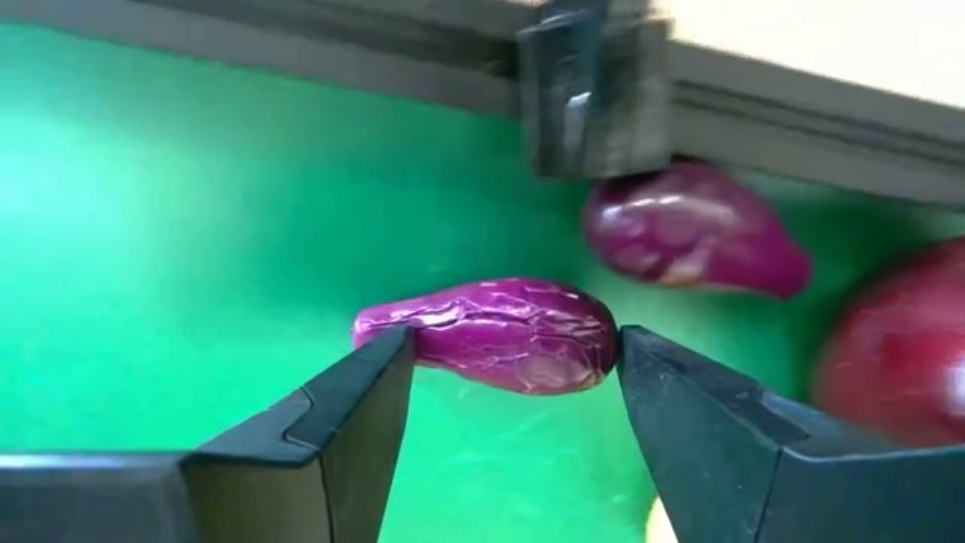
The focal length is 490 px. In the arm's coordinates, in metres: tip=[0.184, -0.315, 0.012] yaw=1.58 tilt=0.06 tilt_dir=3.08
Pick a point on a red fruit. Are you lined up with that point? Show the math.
Red fruit: pixel (905, 355)
Going straight down, the gripper lands at: (530, 356)
Offset right in the image ~ 0.078 m
Offset up in the image ~ 0.003 m
Image right, in the arm's axes = (cos(yaw), sin(yaw)) = (cos(1.58), sin(1.58)) = (-0.009, 1.000)
Image up, in the arm's axes = (-sin(yaw), cos(yaw)) = (-1.000, -0.009)
Move = offset right * image right + offset up * image up = 0.078 * (-0.009, 1.000) + 0.003 * (-1.000, -0.009) = (-0.004, 0.078) m
Goal = tip + move = (0.184, -0.315) + (-0.004, 0.078) = (0.180, -0.237) m
Length of the move = sqrt((-0.004)**2 + 0.078**2) = 0.078 m
Lined up (within 0.02 m)? 0.078 >= 0.02, so no
